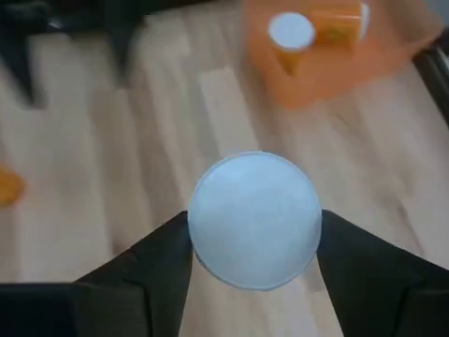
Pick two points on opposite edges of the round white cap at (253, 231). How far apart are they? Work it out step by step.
Physical span: about 4.5 cm
Opposite edges: (248, 289), (261, 151)
Span in pixels = sqrt((261 - 248)^2 + (289 - 151)^2) = 139 px
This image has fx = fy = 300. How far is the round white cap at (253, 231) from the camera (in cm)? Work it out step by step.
Depth = focal length * physical span / span in pixels = 300 * 4.5 / 139 = 9.7 cm
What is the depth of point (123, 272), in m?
0.062
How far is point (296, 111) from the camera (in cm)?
35.6
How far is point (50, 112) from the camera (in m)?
0.344
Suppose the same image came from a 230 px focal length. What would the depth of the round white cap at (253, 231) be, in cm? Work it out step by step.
Depth = focal length * physical span / span in pixels = 230 * 4.5 / 139 = 7.4 cm
